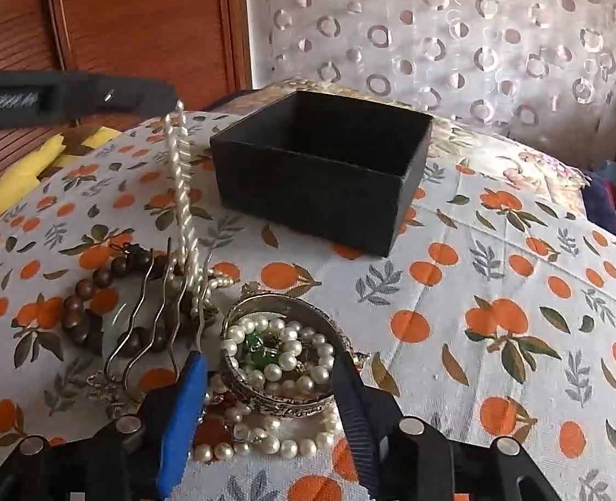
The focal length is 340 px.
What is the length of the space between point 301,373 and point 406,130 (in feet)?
0.696

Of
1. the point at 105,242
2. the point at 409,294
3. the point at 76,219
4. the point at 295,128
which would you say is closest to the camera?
the point at 409,294

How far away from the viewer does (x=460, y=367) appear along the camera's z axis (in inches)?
5.90

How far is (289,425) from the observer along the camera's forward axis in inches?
5.00

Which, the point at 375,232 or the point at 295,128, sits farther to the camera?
the point at 295,128

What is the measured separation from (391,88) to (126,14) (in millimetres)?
1605

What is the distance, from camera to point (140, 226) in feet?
0.759

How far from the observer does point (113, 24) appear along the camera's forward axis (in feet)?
2.246

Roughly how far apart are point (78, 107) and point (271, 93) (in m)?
1.290

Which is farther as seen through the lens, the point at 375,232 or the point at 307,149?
the point at 307,149

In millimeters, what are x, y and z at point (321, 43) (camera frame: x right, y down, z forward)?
(122, -1334, 1875)

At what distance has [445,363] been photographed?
15.2 centimetres

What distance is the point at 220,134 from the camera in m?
0.215

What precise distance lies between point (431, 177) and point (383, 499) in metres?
0.275

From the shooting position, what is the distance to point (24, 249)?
21.3 cm

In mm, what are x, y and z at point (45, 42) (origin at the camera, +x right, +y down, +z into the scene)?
(-647, -568, 541)

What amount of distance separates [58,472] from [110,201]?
0.853 ft

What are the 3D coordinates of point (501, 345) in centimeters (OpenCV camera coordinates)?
(10.8, 4.9, 15.9)

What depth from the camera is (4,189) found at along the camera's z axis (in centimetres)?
36.9

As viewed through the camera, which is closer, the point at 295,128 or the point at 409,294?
the point at 409,294

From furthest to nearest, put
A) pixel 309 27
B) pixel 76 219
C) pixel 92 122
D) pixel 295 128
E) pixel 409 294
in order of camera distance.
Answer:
pixel 309 27 > pixel 92 122 > pixel 295 128 > pixel 76 219 > pixel 409 294

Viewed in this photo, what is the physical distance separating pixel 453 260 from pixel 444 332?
60mm

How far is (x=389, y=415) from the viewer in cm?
8.0
